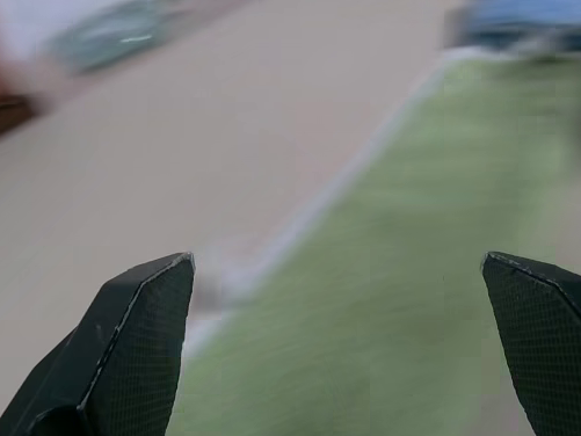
The distance between the lens and the point at 491,52 is 36cm.
The image puts the point at 254,430 at a depth of 15cm.
The point at 165,280 appears at a camera distance of 8cm.
